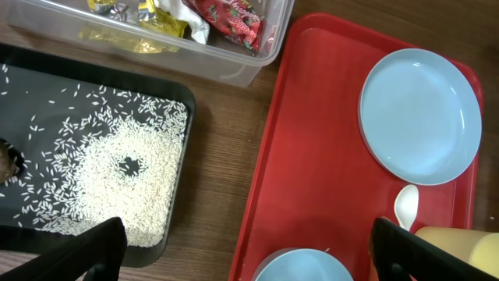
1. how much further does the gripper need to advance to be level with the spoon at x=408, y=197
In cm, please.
Something like 18.9 centimetres.
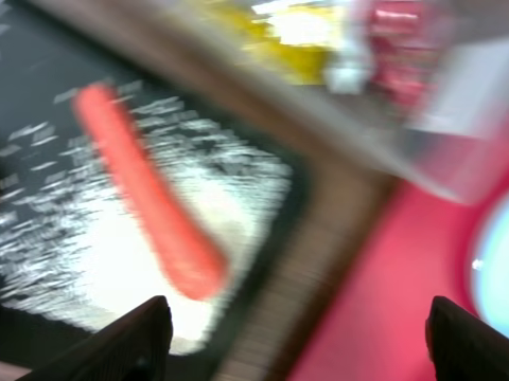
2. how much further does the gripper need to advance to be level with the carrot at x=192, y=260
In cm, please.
Something like 10.5 centimetres.
